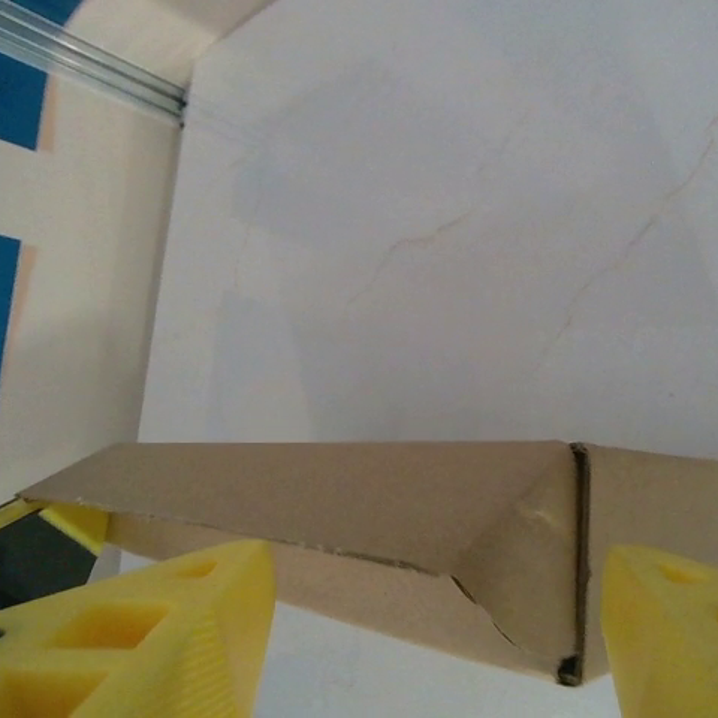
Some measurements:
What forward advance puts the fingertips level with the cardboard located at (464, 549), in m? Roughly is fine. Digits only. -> 0.01
